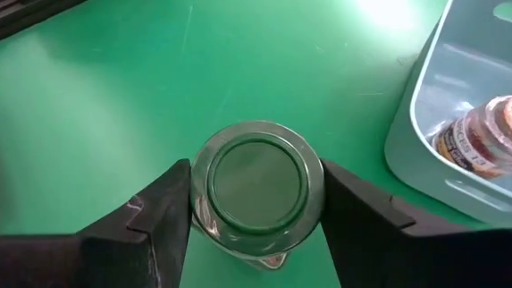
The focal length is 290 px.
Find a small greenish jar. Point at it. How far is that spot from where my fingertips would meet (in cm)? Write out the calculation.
Where the fingertips would meet: at (259, 174), depth: about 10.9 cm
Small greenish jar: at (257, 180), depth: about 9.3 cm
Ahead = object depth - fingertip depth = 9.3 - 10.9 = -1.6 cm
Right of the fingertips: about -0.2 cm
Down from the fingertips: about -0.1 cm
Total distance = sqrt(ahead^2 + right^2 + down^2) = sqrt((-1.6)^2 + (-0.2)^2 + (-0.1)^2) = 1.6 cm
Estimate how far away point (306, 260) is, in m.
0.178
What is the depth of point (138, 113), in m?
0.228
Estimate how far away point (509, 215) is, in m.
0.155
